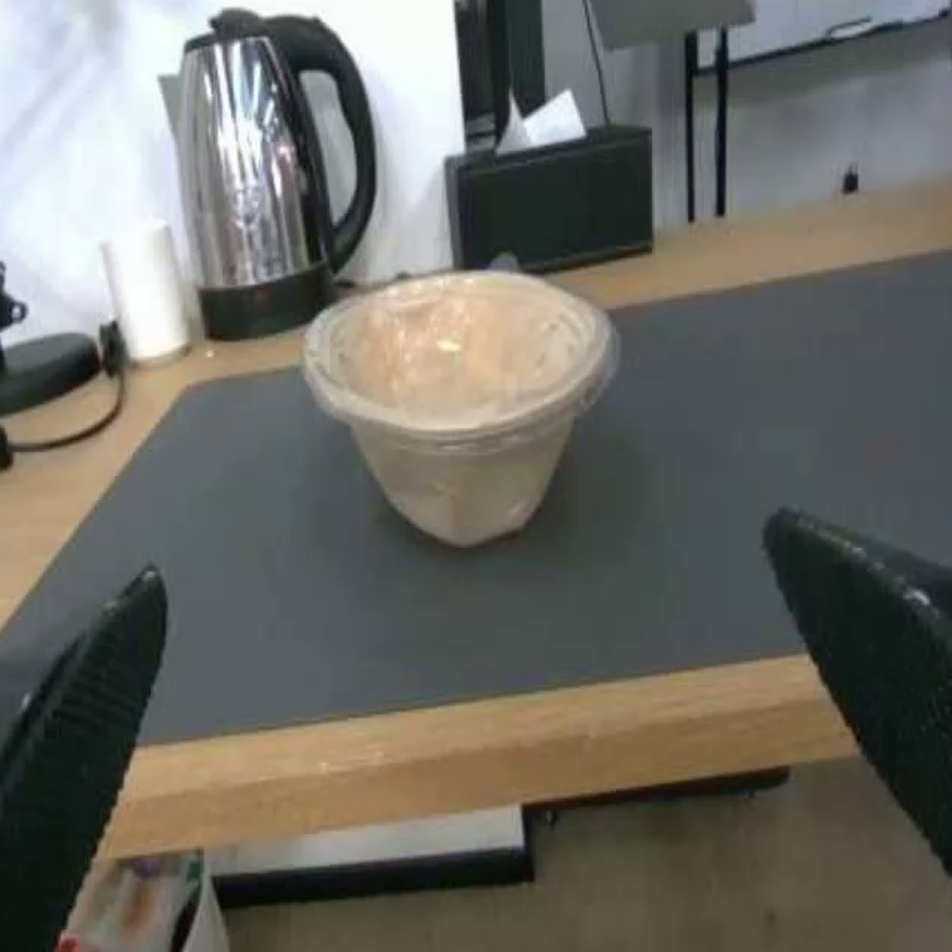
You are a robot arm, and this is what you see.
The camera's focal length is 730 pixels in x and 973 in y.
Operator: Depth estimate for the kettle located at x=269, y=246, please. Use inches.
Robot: 28.2 in from the camera.
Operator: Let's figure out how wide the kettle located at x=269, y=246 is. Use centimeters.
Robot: Just about 20.0 cm.
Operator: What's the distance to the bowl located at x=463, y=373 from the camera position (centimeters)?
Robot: Around 41.9 cm.
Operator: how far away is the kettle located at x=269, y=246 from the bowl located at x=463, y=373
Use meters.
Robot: Roughly 0.367 m in a straight line.
